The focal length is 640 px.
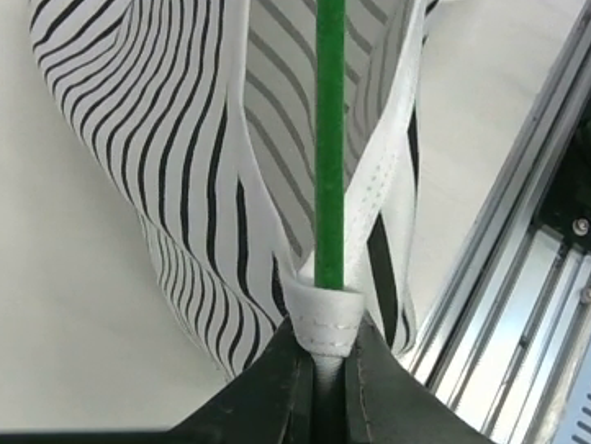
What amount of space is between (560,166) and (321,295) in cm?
45.9

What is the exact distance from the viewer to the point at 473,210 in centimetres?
49.6

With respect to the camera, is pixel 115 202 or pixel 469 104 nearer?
pixel 115 202

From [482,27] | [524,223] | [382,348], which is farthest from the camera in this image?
[482,27]

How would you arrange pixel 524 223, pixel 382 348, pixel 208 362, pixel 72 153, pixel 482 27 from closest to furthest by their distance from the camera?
pixel 382 348 < pixel 208 362 < pixel 72 153 < pixel 524 223 < pixel 482 27

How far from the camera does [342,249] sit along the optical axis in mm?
115

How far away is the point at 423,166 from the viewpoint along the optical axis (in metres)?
0.502

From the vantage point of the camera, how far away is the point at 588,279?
0.489 meters

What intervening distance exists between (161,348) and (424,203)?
0.729 ft

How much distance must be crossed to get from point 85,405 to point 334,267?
1.081ft

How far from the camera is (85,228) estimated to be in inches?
17.19

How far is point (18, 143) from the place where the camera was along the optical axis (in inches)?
17.71

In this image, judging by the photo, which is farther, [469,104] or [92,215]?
[469,104]

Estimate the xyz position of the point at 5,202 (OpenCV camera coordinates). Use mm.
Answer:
(-192, -13, 434)

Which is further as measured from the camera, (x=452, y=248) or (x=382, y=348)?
(x=452, y=248)

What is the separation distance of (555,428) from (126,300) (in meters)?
0.310

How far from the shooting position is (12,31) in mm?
480

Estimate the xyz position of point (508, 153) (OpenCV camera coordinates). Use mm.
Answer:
(176, -57, 521)

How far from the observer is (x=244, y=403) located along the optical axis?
0.088 metres

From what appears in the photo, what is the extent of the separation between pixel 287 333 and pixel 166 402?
1.020 ft

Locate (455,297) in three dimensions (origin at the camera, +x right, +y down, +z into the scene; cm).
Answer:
(11.9, 5.6, 46.8)

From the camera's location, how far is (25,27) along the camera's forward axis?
19.01 inches

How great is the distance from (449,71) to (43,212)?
33.9 cm
